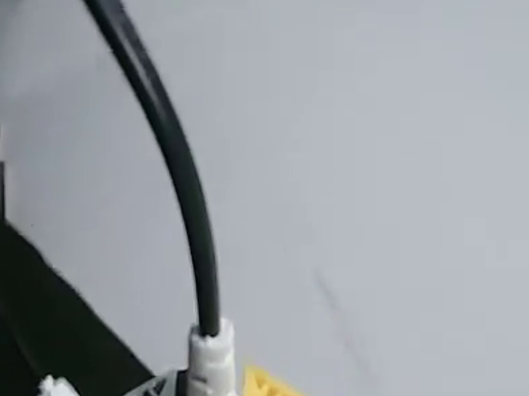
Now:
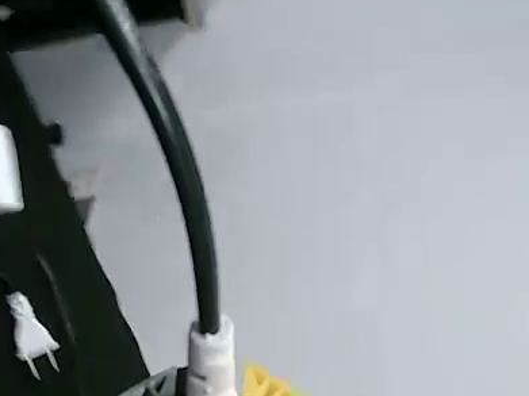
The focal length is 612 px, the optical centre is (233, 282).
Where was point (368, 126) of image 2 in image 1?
[257, 13]
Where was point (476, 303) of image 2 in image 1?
[403, 163]
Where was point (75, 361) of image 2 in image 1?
[7, 325]
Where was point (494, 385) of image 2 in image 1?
[437, 237]
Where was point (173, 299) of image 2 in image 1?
[112, 242]
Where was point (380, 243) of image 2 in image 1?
[299, 131]
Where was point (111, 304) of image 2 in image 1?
[33, 260]
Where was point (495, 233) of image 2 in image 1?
[406, 89]
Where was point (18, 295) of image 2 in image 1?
out of view
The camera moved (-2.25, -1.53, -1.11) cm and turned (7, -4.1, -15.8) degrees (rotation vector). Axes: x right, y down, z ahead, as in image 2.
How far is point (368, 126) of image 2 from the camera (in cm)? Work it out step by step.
Same point in image 1: (257, 13)
Lens distortion: small
With the camera's turn undone = (257, 13) rotated by (-7, 4.1, 15.8) degrees = (359, 117)
Shift in x = 359 - 368 = -9 px, too small to triangulate
Depth ≈ 133.1 cm
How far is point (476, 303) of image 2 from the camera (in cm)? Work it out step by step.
Same point in image 1: (403, 163)
Lens distortion: small
With the camera's turn undone = (403, 163) rotated by (-7, 4.1, 15.8) degrees = (465, 293)
Shift in x = 465 - 476 = -11 px
Pixels from centre = 465 - 233 = 232 px
Depth = (focal length * move right - pixels from centre * move ahead) / shift = (612 * (-2.25) - 232 * (-1.11)) / (-11) = (-1377 - (-257.52)) / (-11) = -1119.48 / (-11) = 101.8 cm
